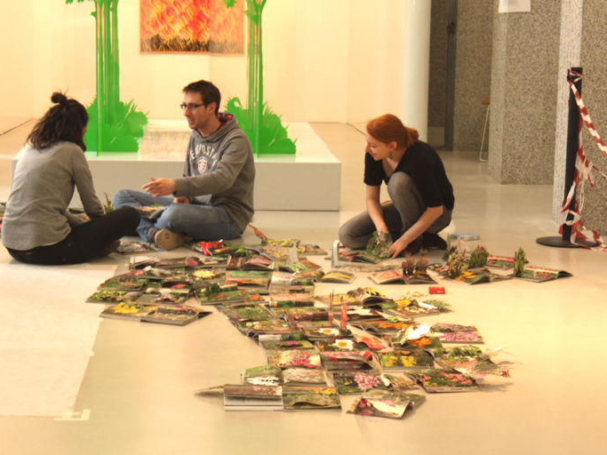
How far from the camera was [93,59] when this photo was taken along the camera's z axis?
7.78 meters

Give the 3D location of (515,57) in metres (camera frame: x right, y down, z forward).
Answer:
(2.09, -1.68, 8.44)

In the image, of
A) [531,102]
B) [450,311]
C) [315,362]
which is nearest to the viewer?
[315,362]

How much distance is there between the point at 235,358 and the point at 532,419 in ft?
4.03

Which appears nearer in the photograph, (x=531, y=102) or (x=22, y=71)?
(x=531, y=102)

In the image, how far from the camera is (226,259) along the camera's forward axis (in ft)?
17.2

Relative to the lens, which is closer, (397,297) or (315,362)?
(315,362)

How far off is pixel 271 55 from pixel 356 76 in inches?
323

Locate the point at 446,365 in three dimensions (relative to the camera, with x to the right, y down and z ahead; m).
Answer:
(0.58, 0.56, 3.45)

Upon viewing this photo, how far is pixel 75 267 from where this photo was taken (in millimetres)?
5050

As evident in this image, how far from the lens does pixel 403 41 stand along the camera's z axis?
42.1ft

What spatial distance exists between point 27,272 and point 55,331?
116cm

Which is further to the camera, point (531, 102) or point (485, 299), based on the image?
point (531, 102)

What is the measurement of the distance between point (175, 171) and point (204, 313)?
3.15 meters

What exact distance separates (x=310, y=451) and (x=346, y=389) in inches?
20.6

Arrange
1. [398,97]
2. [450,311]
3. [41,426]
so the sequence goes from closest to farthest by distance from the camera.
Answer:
[41,426] → [450,311] → [398,97]

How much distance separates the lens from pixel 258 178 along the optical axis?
723cm

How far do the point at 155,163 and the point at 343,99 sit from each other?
9518 millimetres

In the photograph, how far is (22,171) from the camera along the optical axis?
4.94 meters

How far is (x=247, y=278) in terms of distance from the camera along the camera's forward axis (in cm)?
472

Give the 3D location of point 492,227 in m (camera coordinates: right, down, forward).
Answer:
(1.44, 0.00, 6.54)

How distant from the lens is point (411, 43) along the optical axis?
33.0 feet

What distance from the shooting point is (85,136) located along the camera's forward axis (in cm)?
761
